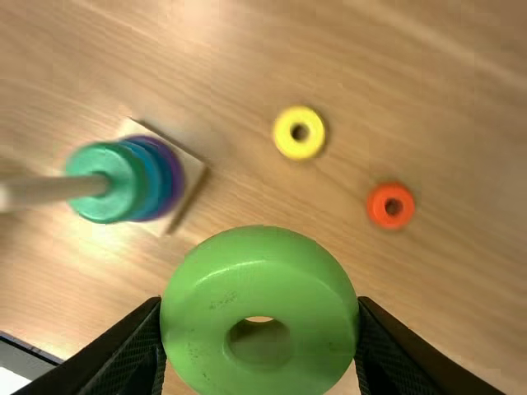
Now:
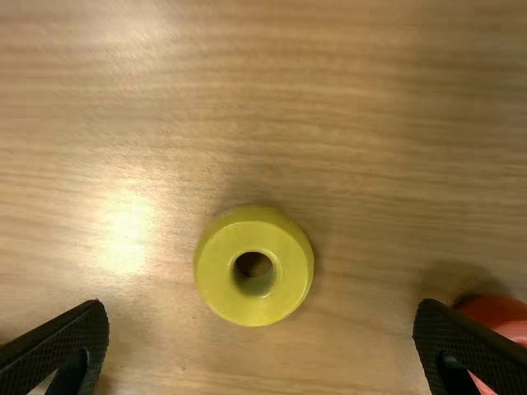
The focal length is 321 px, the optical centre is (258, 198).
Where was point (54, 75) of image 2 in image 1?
[242, 26]
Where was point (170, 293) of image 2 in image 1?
[255, 139]
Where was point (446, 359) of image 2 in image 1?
on the gripper
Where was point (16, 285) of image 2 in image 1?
[185, 112]
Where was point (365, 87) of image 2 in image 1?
[369, 78]
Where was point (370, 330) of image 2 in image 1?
[338, 186]
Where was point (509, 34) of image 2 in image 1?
[432, 77]
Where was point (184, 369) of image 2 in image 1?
[247, 177]
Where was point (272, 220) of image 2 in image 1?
[316, 114]
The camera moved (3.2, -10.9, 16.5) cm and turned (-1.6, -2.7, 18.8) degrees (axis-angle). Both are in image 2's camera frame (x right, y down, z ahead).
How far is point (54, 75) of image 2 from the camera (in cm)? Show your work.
Same point in image 1: (242, 26)
Lens distortion: small
With the camera's turn undone = (242, 26) rotated by (1.6, 2.7, -18.8) degrees = (200, 27)
Parallax in x = 200 - 54 = 146 px
Pixels from centre = 200 - 258 = -58 px
Depth = (focal length * move right - pixels from centre * move ahead) / parallax = (321 * 3.2 - (-58) * 16.5) / 146 = (1027.2 - (-957)) / 146 = 1984.2 / 146 = 13.6 cm
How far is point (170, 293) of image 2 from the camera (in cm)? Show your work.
Same point in image 1: (255, 139)
Lens distortion: small
With the camera's turn undone = (255, 139) rotated by (1.6, 2.7, -18.8) degrees = (249, 132)
Parallax in y = 132 - 293 = -161 px
Pixels from centre = 132 - 198 = -66 px
Depth = (focal length * move down - pixels from centre * move ahead) / parallax = (321 * (-10.9) - (-66) * 16.5) / (-161) = (-3498.9 - (-1089)) / (-161) = -2409.9 / (-161) = 15.0 cm
